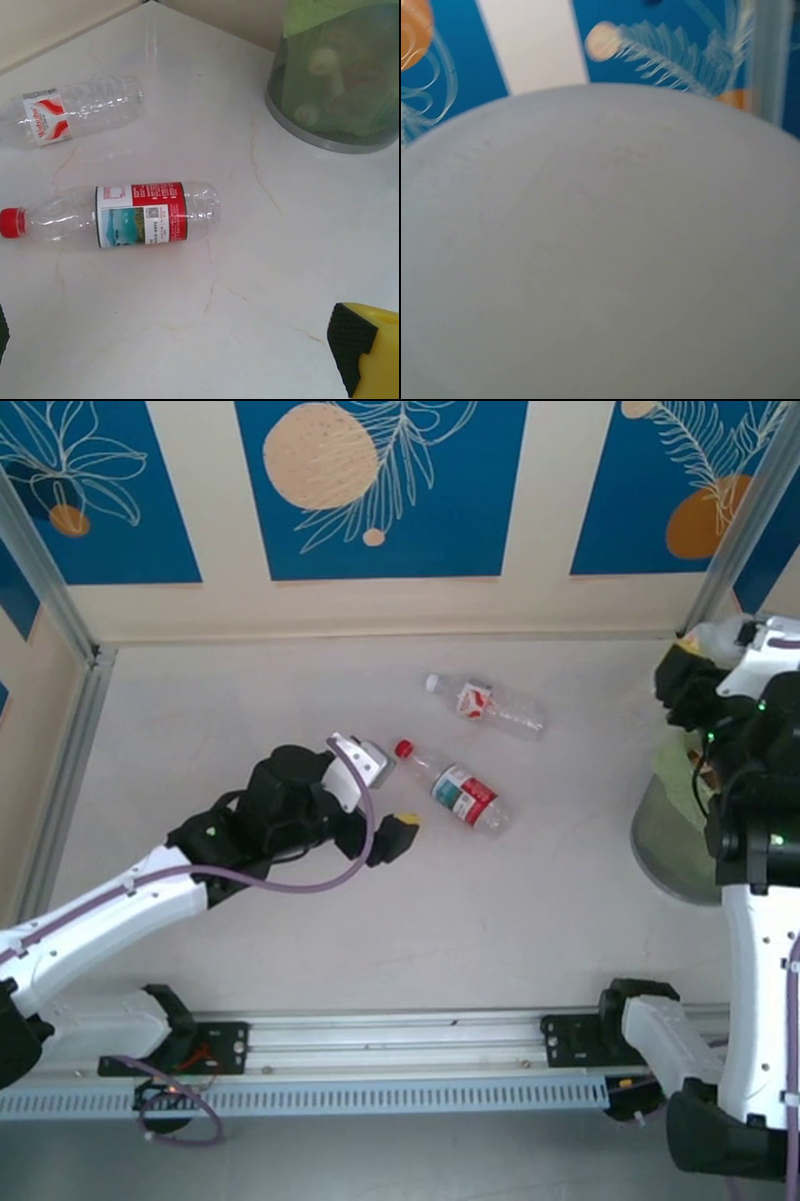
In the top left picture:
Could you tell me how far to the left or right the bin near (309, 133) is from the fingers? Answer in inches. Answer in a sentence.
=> Taken left-right from the claw, the bin near (309, 133) is located 8.2 inches to the right.
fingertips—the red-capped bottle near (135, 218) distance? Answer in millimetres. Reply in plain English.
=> Straight-line range from the fingertips to the red-capped bottle near (135, 218): 232 millimetres.
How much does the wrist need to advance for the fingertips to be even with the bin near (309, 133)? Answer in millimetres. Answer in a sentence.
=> The axial distance from the jaws to the bin near (309, 133) is 389 millimetres.
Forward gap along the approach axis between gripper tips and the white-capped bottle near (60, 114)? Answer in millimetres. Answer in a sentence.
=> To be level with the white-capped bottle near (60, 114), the gripper must still advance 346 millimetres.
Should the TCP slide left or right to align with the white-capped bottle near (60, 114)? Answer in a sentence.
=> To center on the white-capped bottle near (60, 114), the arm must translate left.
